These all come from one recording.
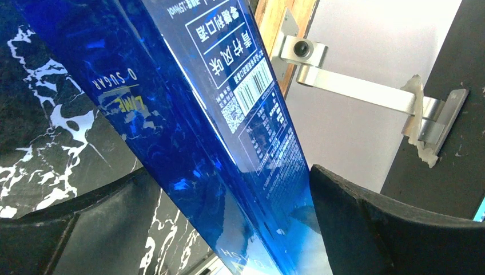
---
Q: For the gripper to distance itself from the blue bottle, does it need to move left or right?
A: Right
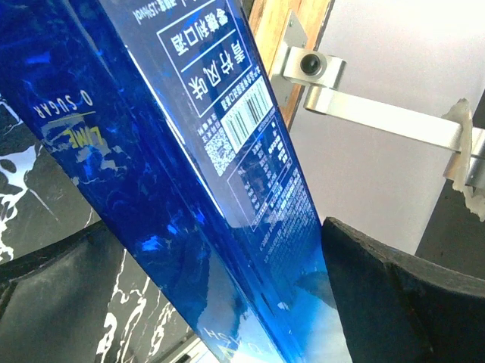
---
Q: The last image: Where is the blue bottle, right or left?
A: Left
